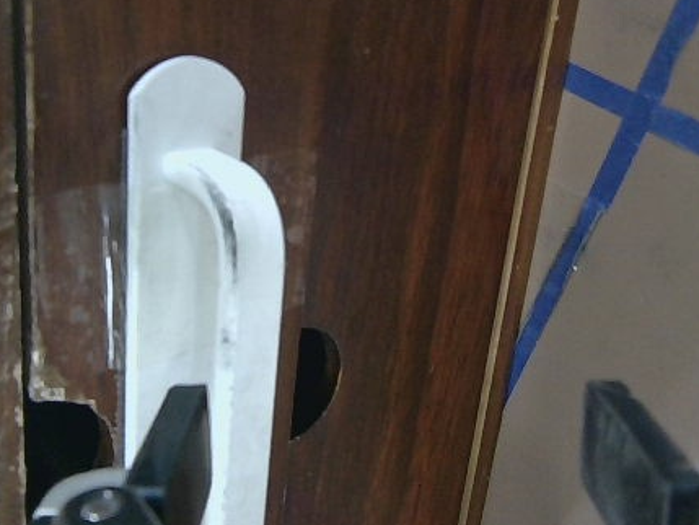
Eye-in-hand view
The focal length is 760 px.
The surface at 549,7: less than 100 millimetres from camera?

Nope.

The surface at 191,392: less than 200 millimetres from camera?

Yep.

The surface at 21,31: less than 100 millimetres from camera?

Nope.

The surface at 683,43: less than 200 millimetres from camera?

Nope.

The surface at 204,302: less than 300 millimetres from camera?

Yep.

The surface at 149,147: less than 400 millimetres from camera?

Yep.

